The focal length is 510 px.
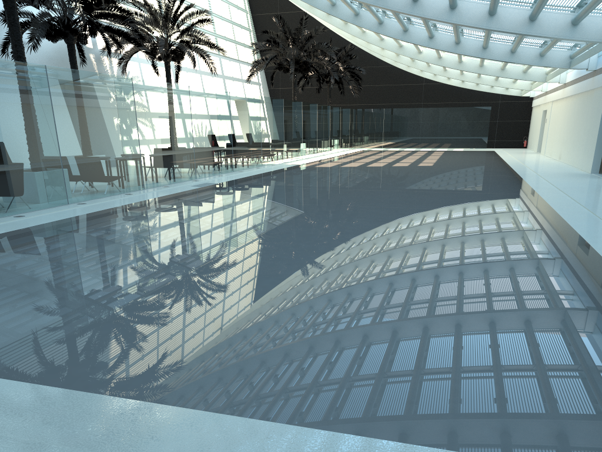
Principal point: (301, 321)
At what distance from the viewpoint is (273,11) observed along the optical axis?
36.9 m

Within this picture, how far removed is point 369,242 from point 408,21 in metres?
15.1

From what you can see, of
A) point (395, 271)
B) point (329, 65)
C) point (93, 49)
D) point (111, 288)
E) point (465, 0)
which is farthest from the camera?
point (329, 65)

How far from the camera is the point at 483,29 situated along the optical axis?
1280 centimetres

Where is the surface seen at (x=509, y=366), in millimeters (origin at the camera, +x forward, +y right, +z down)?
(3497, 1426, 306)

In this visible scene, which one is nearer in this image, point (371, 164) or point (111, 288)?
point (111, 288)

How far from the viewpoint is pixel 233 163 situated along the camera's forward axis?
60.0 ft

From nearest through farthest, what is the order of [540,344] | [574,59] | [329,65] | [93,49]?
1. [540,344]
2. [574,59]
3. [93,49]
4. [329,65]

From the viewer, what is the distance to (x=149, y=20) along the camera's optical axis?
20880 millimetres

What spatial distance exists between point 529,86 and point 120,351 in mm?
31116

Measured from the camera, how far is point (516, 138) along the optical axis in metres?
35.1

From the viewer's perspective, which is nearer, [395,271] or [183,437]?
[183,437]

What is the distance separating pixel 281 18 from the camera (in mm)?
25510

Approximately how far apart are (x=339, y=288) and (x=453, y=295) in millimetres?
1120

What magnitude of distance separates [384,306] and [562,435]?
2.20 m

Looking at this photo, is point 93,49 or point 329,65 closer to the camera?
point 93,49

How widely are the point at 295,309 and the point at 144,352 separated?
4.69 feet

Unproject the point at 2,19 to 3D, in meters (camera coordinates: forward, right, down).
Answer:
(15.50, -9.03, -9.12)

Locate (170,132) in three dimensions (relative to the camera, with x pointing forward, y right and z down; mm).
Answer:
(14246, -3636, -5241)

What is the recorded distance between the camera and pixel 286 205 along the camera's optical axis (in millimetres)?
10823

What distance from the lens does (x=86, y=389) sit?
323 centimetres

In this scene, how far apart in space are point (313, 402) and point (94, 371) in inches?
60.5

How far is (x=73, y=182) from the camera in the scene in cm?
1090
